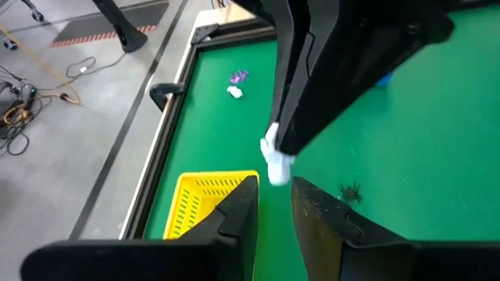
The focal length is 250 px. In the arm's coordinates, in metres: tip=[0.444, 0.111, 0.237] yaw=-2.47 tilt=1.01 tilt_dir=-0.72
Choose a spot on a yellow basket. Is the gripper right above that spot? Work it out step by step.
Yellow basket: at (204, 187)
Where the gripper would land: (316, 275)
Error right in the image ≈ -0.137 m
Error up in the image ≈ 0.113 m
Image right, in the arm's axes = (cos(yaw), sin(yaw)) = (cos(-2.47), sin(-2.47)) = (-0.783, -0.622)
Image up, in the arm's axes = (-sin(yaw), cos(yaw)) = (0.622, -0.783)
Move = error right · image right + error up · image up = -0.137 · (-0.783, -0.622) + 0.113 · (0.622, -0.783) = (0.178, -0.003) m
Target = tip + move = (0.444, 0.111) + (0.178, -0.003) = (0.622, 0.108) m
Length of the move = √(0.178² + (-0.003)²) = 0.178 m
Lined up (within 0.02 m)? 0.178 ≥ 0.02, so no
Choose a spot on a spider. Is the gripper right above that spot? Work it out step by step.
Spider: at (351, 195)
Where the gripper would land: (316, 275)
Error right in the image ≈ 0.059 m
Error up in the image ≈ 0.090 m
Image right, in the arm's axes = (cos(yaw), sin(yaw)) = (cos(-2.47), sin(-2.47)) = (-0.783, -0.622)
Image up, in the arm's axes = (-sin(yaw), cos(yaw)) = (0.622, -0.783)
Move = error right · image right + error up · image up = 0.059 · (-0.783, -0.622) + 0.090 · (0.622, -0.783) = (0.010, -0.107) m
Target = tip + move = (0.444, 0.111) + (0.010, -0.107) = (0.454, 0.004) m
Length of the move = √(0.010² + (-0.107)²) = 0.107 m
Lined up (within 0.02 m)? 0.107 ≥ 0.02, so no
